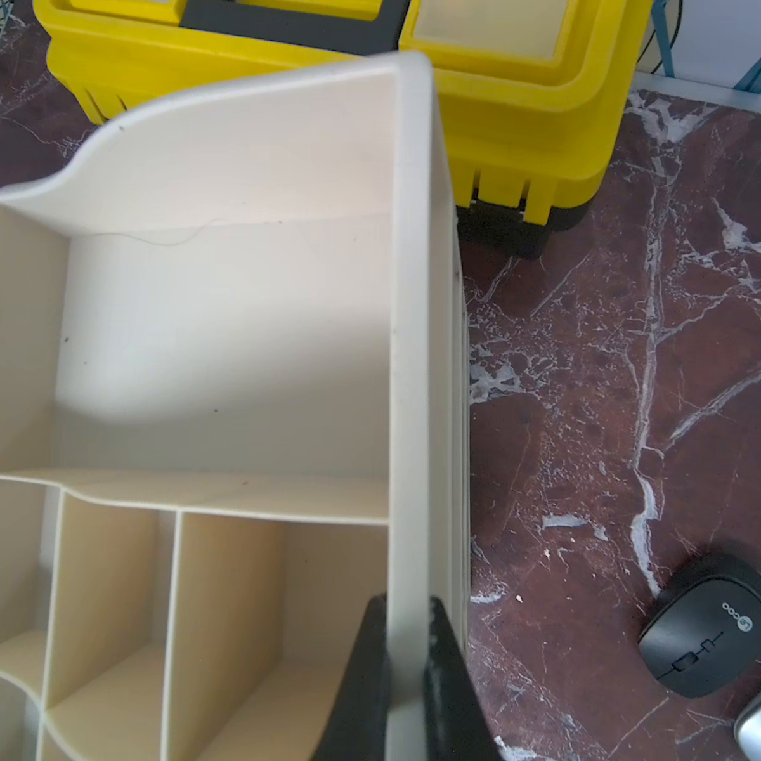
### If a curtain were drawn across the photo starting from the right edge, would the organizer at x=266, y=276 be hidden before the centre is?
(A) yes
(B) no
B

### If this photo were printed on thin paper and viewed from the front, which side would the yellow toolbox at x=533, y=61 be on, left or right?
(A) left
(B) right
B

